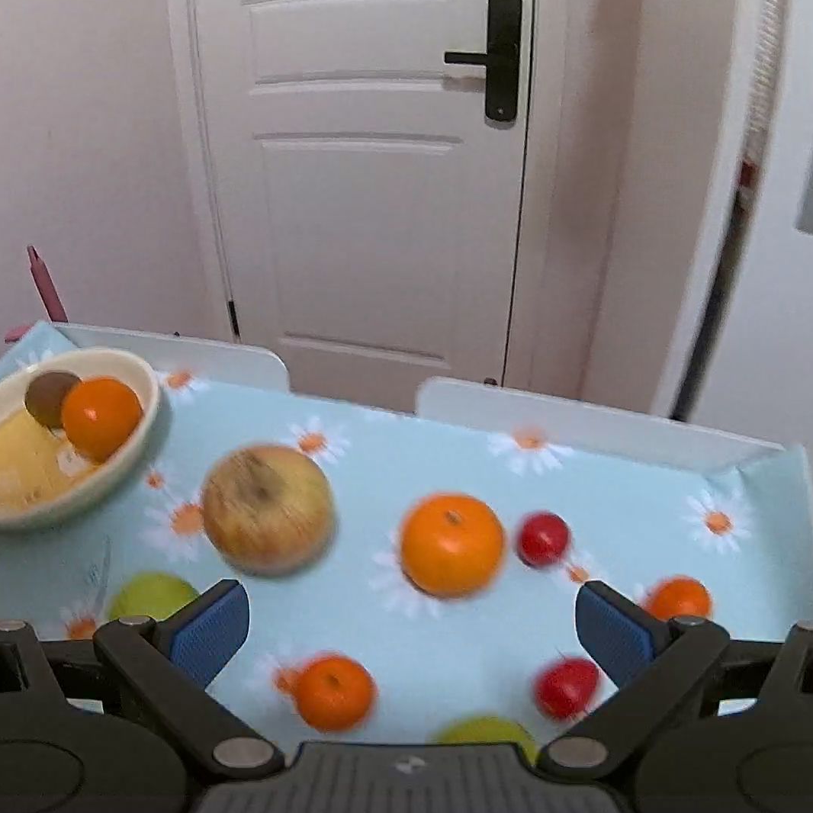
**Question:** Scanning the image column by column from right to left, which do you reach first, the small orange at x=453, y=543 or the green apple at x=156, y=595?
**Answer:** the small orange

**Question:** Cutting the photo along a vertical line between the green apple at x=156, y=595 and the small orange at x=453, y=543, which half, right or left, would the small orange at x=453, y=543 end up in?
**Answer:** right

